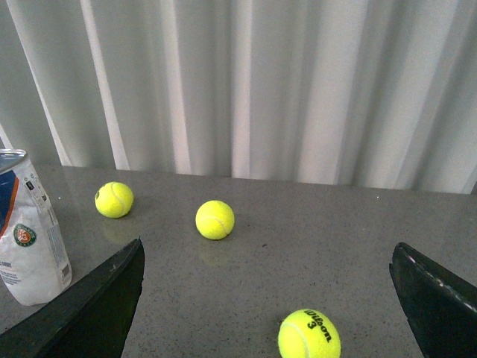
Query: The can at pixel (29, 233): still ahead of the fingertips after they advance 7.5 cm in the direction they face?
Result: Yes
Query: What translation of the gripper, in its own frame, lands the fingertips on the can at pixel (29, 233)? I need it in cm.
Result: left: 24.9, then down: 15.0, then forward: 18.6
